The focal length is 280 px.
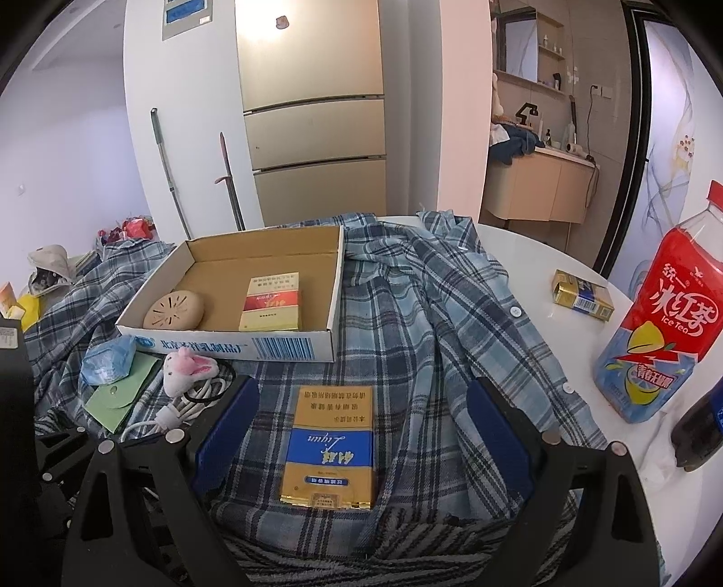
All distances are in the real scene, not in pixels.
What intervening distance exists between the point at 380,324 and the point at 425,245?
99 millimetres

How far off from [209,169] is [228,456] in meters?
1.721

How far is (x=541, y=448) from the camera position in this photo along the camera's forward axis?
0.193ft

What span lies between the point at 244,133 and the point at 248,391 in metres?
1.607

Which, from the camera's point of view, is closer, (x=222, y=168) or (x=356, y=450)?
(x=356, y=450)

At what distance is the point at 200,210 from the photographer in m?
1.475

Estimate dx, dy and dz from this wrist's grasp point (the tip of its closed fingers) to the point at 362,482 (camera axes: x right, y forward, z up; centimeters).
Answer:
(0.0, 0.8, -6.8)

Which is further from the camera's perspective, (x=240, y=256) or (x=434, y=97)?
(x=434, y=97)

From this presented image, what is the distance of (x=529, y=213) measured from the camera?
1.254 meters

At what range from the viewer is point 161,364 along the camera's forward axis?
8.80 inches

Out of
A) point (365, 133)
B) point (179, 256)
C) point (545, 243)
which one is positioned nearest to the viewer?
point (179, 256)

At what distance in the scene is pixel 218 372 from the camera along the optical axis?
0.681ft

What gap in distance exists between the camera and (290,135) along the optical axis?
0.875 meters

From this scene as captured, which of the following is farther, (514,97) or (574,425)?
(514,97)

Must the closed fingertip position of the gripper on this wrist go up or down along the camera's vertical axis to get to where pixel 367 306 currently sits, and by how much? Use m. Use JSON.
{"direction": "up", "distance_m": 0.031}

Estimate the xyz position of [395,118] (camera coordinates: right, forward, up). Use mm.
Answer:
(195, 1303, 1026)

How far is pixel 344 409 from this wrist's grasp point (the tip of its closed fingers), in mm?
60

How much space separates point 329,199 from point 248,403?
1069mm

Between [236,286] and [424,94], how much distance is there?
1305mm

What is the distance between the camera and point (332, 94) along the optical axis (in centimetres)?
79.2

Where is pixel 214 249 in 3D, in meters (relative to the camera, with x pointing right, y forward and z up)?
(-0.210, 0.358, 0.076)

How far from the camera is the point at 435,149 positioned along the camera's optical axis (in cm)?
108.5

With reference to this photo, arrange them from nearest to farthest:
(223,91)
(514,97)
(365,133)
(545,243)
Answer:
(365,133), (223,91), (514,97), (545,243)

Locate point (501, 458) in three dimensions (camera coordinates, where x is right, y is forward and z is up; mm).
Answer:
(45, 71, -50)

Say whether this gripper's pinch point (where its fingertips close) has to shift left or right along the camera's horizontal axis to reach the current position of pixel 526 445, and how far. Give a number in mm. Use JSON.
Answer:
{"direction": "right", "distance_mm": 46}

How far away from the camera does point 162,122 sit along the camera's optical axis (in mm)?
1057

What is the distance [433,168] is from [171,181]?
1524mm
